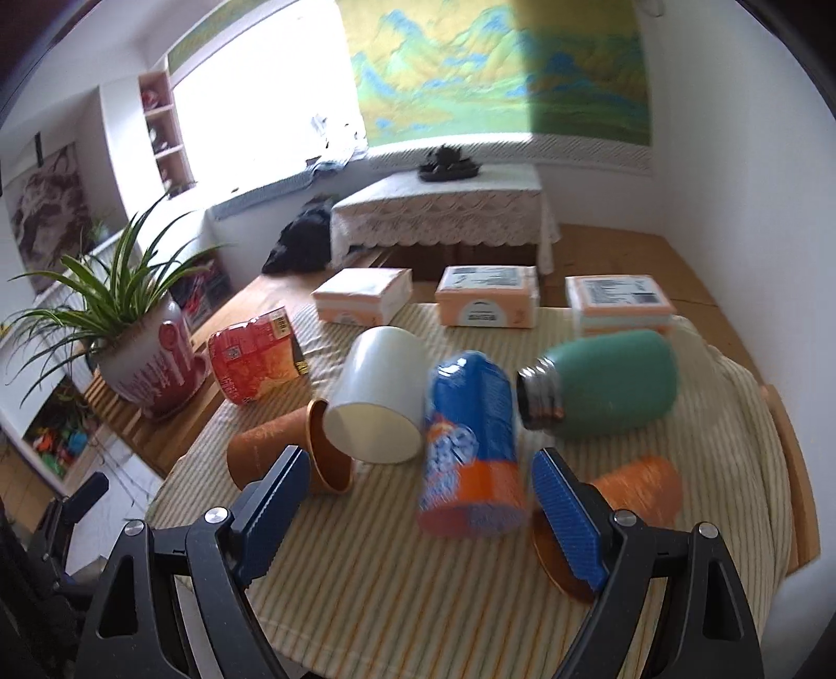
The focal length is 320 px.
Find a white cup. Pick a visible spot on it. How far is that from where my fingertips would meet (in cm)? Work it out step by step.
Where the fingertips would meet: pixel (422, 450), depth ≈ 12.9 cm
White cup: pixel (372, 420), depth ≈ 21.4 cm
Ahead = object depth - fingertip depth = 21.4 - 12.9 = 8.5 cm
Right of the fingertips ≈ -3.3 cm
Down from the fingertips ≈ 0.3 cm
Straight-line distance = sqrt(ahead^2 + right^2 + down^2) = sqrt(8.5^2 + (-3.3)^2 + 0.3^2) = 9.1 cm
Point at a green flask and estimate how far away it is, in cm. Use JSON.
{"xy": [602, 385], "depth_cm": 19.5}
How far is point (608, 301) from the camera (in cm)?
28.8
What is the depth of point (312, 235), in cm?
128.8
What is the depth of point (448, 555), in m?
0.187
